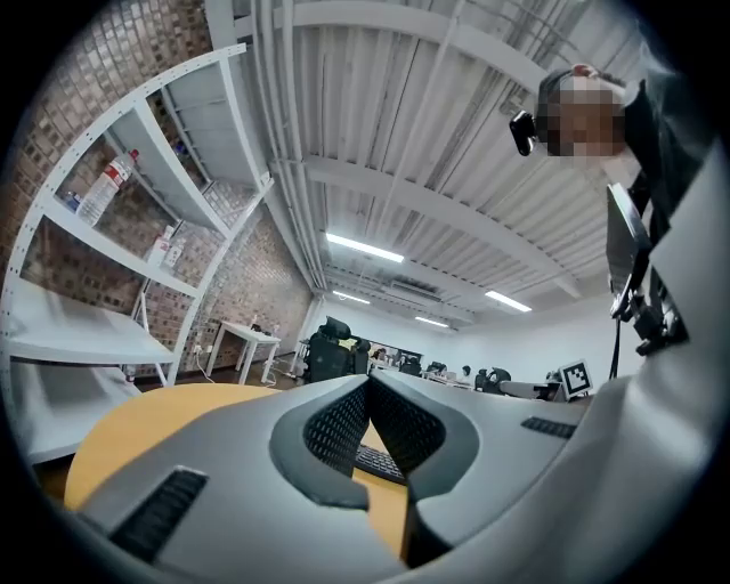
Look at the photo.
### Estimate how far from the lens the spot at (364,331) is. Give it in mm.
4600

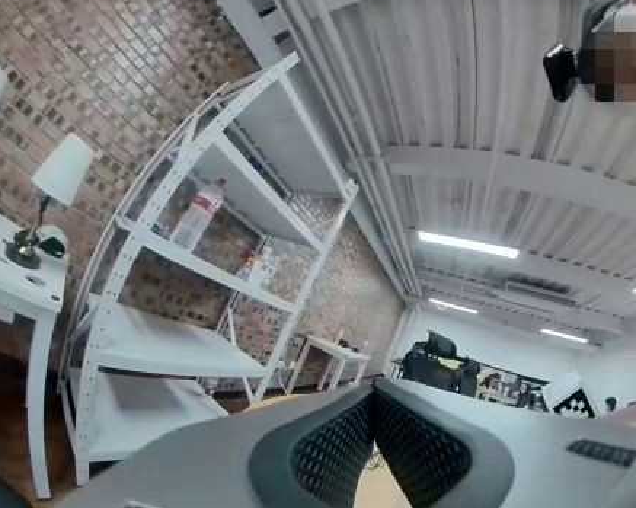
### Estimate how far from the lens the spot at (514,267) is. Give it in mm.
2295

